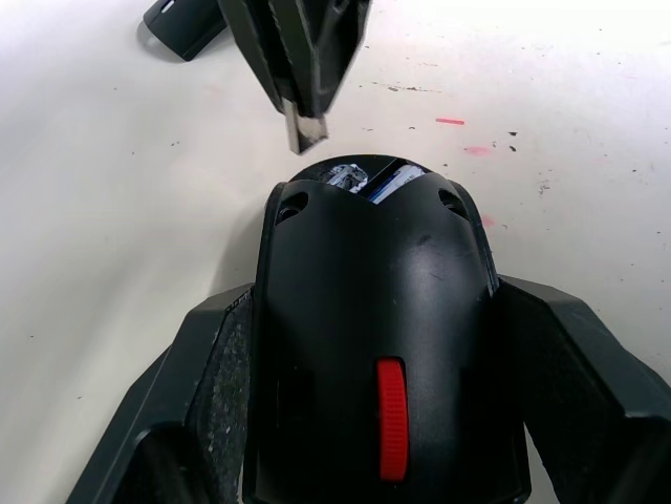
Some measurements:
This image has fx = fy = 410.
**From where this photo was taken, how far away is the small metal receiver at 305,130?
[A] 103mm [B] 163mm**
[A]

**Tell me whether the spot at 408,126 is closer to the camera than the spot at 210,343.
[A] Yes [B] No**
[B]

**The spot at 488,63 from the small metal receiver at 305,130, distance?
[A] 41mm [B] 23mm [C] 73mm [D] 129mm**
[D]

